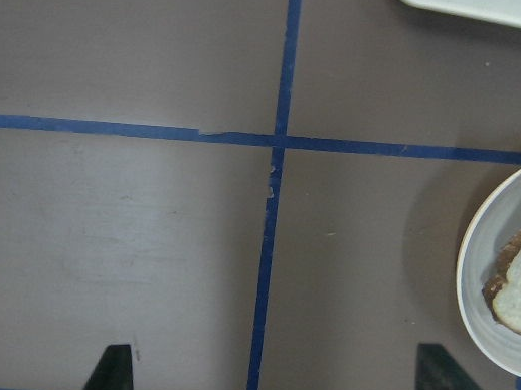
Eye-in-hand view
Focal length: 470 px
(1) Is the gripper currently to the right of the bread near (518, 293), so that it must move left?
Solution: no
(2) Does the TCP fall short of the bread near (518, 293) after 0.4 m along its heading?
Solution: no
